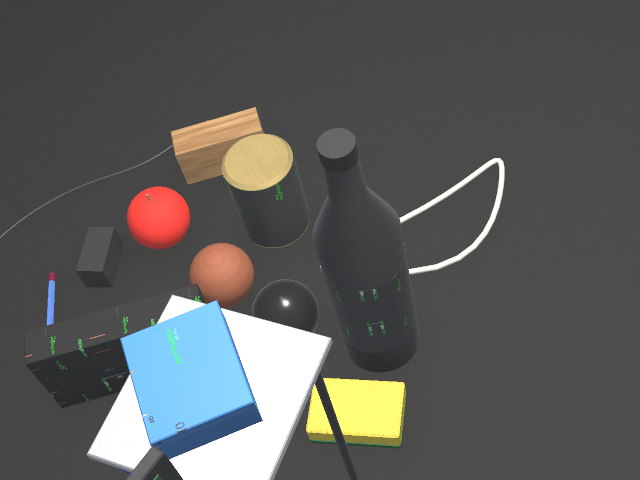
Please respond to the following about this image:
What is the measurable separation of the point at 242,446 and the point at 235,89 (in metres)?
0.686

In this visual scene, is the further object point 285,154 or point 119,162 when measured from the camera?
point 119,162

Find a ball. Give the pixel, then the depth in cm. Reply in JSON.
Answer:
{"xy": [222, 274], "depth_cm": 101.5}

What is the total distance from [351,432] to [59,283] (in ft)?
1.275

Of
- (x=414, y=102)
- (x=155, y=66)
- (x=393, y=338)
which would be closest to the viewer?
(x=393, y=338)

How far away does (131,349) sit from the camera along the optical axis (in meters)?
0.659

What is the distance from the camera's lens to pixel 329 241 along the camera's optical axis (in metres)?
0.838

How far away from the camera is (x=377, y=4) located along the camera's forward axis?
1291 millimetres

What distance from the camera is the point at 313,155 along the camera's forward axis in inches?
45.83

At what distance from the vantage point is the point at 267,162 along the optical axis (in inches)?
40.30

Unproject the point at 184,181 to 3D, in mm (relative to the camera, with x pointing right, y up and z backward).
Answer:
(-156, 68, -1174)

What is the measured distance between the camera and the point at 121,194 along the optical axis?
3.865 feet

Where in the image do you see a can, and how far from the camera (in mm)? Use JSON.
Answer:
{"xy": [266, 190], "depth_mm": 1013}

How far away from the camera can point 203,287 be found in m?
1.020

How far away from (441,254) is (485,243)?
0.154 ft

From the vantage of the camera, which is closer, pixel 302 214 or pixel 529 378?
pixel 529 378

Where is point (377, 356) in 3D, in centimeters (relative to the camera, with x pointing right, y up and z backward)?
(5.5, -11.1, -96.5)

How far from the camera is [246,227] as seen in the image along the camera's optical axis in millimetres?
1083

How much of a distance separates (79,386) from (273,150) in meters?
0.303
